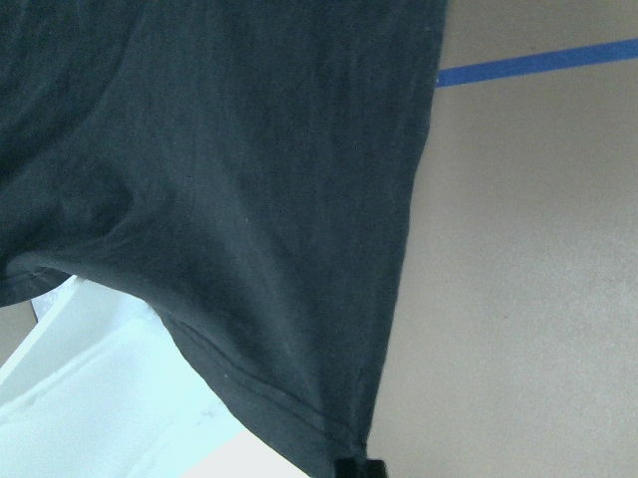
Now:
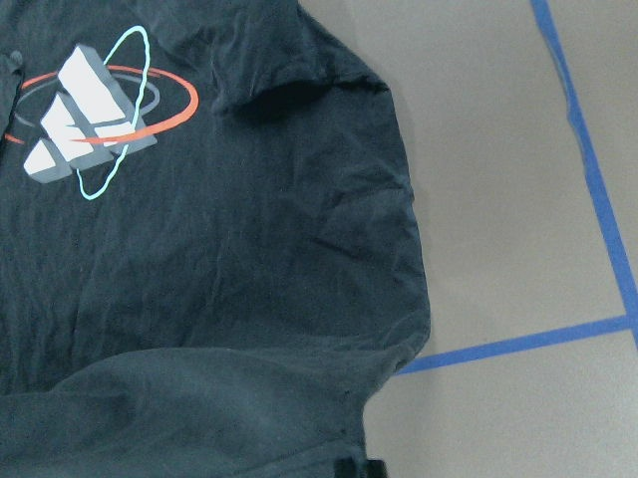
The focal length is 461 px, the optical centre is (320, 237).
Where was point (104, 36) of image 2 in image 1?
out of view
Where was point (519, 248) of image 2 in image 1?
out of view
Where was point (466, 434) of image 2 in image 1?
[472, 183]
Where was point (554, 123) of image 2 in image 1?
out of view
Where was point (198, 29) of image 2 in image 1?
out of view
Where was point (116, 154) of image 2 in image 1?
out of view
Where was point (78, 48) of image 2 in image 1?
out of view
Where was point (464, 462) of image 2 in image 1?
[461, 217]
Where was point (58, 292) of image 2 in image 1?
out of view
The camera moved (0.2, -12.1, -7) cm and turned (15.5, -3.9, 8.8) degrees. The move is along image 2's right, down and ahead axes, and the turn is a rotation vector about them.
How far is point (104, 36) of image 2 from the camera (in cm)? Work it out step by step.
In image 1: out of view, so can't triangulate
Depth ≈ 42.8 cm
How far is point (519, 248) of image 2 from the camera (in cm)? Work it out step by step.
In image 1: out of view, so can't triangulate
Depth ≈ 32.7 cm
